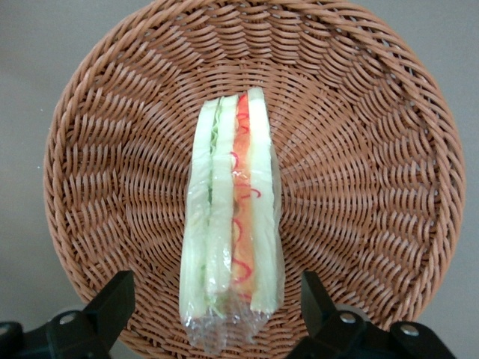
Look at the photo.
Q1. how far should the hand go to the side and up or down to be in front of the sandwich located at <233, 224>
A1. Needs 0.8 centimeters right and 3.3 centimeters up to point at the sandwich located at <233, 224>.

Q2. I need to point straight at the round reddish-brown wicker basket located at <359, 149>. How much left/right, how much up/down?
A2. Shift 10.5 centimeters right and 6.7 centimeters up.

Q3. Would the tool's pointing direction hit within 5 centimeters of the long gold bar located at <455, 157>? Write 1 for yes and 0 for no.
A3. There isn't a long gold bar in this view.

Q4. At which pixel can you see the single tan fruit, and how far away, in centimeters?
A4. No single tan fruit in view, so I can't say.

